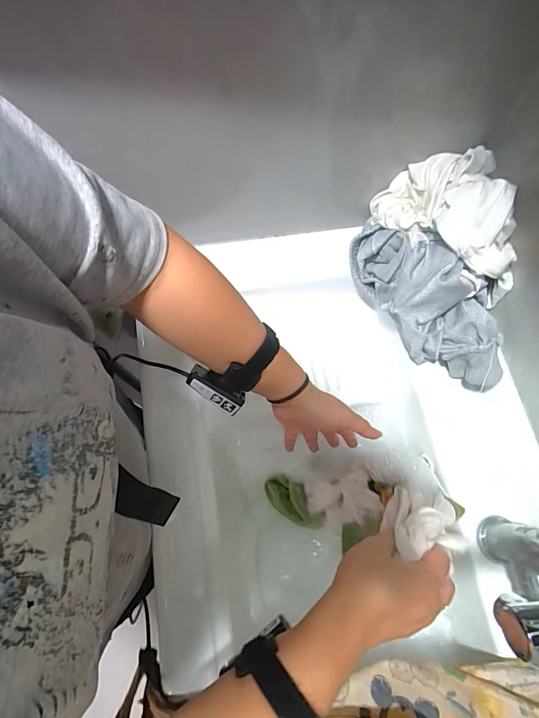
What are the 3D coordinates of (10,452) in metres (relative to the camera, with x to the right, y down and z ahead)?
(-0.129, 0.047, 0.182)

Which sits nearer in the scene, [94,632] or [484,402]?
[94,632]

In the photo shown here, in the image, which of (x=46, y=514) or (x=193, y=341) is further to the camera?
(x=193, y=341)

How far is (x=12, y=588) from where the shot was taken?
0.554 ft

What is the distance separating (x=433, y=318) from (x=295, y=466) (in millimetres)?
284

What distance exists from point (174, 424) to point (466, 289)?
0.381 metres

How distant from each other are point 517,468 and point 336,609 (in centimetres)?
30.7

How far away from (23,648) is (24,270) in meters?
0.182

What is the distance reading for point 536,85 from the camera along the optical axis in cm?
39.5

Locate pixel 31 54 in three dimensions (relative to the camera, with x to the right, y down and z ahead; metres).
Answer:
(-0.182, -0.232, 0.278)

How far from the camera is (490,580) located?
1.417ft

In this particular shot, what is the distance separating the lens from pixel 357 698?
1.220 feet

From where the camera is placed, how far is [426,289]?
42.4 centimetres

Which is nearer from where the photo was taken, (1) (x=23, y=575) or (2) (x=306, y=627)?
(1) (x=23, y=575)

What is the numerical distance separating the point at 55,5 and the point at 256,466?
0.507m

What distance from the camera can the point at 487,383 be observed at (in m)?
0.428

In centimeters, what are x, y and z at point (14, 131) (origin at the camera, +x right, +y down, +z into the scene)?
(-14.3, -12.8, 20.6)

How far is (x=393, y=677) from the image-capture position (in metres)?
0.383

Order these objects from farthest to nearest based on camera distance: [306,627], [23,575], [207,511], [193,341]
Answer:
1. [207,511]
2. [193,341]
3. [306,627]
4. [23,575]

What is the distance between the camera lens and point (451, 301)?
1.389 ft

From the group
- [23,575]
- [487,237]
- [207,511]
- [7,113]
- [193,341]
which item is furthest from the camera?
[207,511]

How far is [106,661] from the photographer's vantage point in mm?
566

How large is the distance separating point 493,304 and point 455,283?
0.103m
